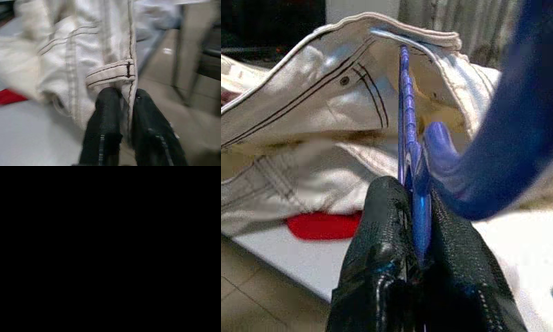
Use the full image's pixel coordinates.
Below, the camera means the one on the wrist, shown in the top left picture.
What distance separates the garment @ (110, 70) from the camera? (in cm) 8.8
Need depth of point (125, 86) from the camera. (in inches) 3.3
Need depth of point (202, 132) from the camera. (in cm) 81.7
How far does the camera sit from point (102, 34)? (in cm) 11.7
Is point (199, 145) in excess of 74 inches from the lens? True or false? false
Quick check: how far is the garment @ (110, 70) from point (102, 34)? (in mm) 44
